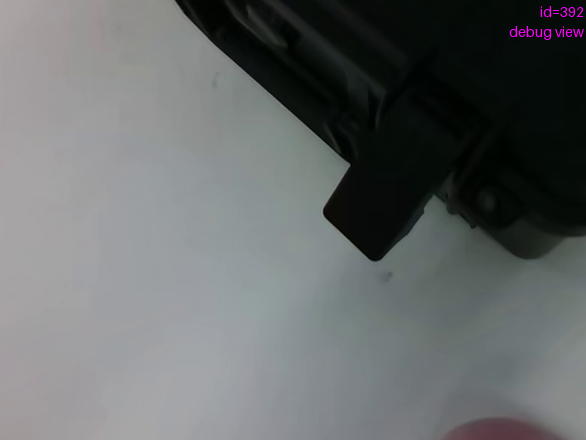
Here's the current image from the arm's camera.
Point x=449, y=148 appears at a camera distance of twenty-one centimetres.
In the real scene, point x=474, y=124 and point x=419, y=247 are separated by twelve centimetres, point to point.
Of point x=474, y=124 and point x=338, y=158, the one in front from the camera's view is point x=474, y=124.
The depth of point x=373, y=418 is thirty-one centimetres.
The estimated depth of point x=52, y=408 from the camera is thirty-three centimetres.
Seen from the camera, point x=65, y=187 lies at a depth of thirty-five centimetres.
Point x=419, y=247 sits thirty-two centimetres from the camera.
